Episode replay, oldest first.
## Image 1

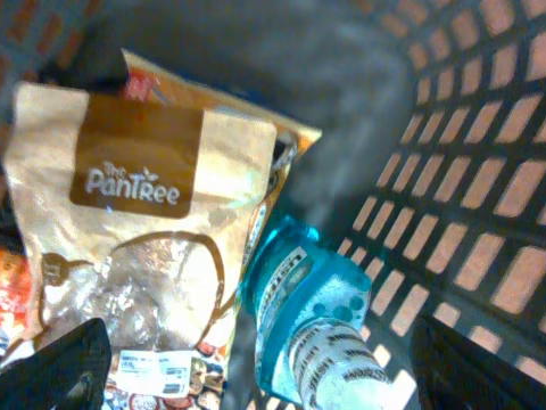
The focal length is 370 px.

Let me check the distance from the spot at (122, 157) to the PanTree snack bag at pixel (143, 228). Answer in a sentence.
My estimate is 1.7 inches.

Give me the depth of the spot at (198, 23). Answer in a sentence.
The camera is 10.4 inches from the spot at (198, 23).

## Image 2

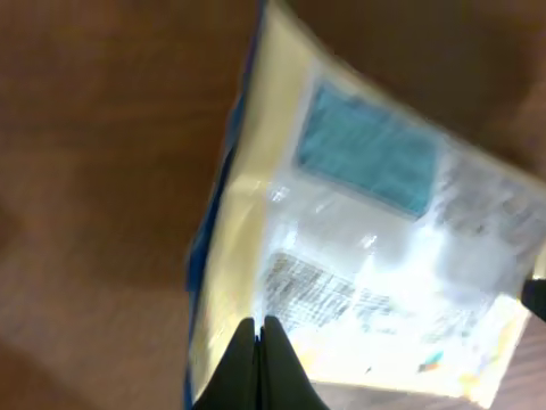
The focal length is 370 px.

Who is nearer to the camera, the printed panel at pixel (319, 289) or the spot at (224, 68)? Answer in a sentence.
The spot at (224, 68) sits closer.

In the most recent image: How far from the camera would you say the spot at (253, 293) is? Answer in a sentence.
That's 6.3 inches.

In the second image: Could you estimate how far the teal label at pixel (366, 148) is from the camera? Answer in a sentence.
The teal label at pixel (366, 148) sits about 6.4 inches away.

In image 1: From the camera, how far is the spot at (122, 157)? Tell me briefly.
Approximately 8.3 inches.

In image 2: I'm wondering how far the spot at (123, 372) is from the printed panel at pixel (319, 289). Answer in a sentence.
It comes to 3.6 inches.

